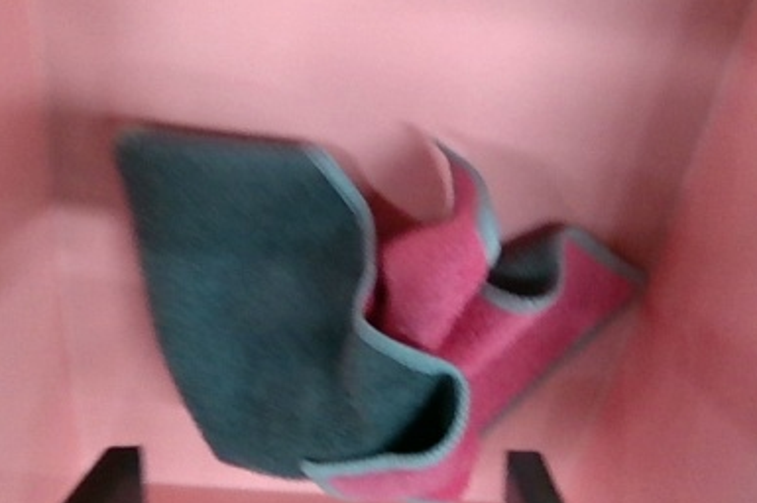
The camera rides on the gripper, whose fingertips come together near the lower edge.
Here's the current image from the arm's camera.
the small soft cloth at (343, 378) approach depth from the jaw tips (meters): 0.085
